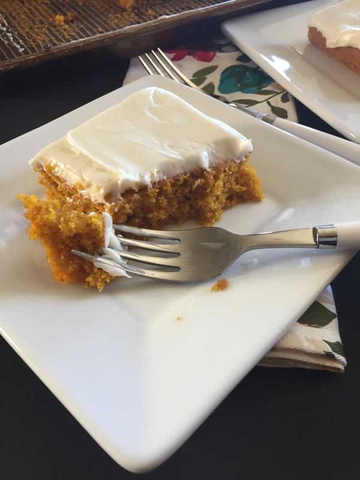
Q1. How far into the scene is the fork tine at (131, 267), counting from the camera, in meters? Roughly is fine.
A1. 0.26 meters

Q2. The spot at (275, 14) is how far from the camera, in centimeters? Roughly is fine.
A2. 42 centimeters

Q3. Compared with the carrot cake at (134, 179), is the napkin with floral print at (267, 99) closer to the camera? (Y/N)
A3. N

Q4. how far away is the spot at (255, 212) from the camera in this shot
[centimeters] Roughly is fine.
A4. 29 centimeters

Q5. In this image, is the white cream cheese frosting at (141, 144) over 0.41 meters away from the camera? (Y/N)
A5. N

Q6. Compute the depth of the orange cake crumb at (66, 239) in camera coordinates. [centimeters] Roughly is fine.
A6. 25 centimeters

